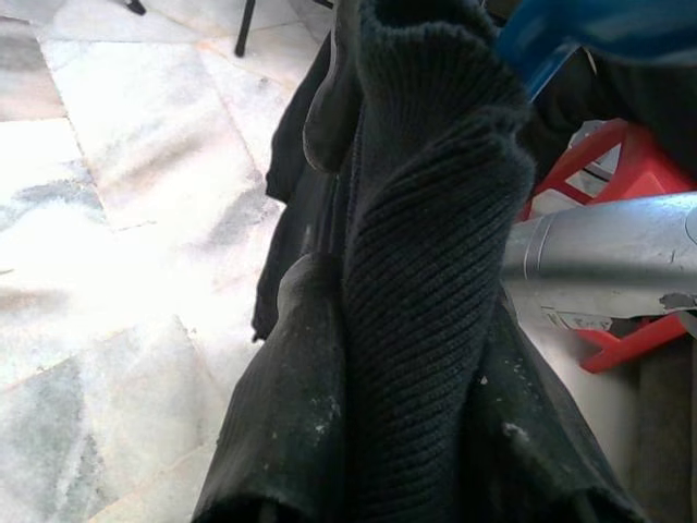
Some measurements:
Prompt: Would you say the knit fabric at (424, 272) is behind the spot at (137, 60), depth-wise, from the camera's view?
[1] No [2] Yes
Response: 1

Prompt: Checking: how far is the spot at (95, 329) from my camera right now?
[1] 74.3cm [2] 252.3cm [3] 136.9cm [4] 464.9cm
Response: 1

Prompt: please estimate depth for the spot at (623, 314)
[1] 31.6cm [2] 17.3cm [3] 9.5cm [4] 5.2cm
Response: 1

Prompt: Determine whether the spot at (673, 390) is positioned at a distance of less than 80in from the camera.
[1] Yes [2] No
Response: 1

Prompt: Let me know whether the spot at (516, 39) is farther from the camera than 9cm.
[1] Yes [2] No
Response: 2

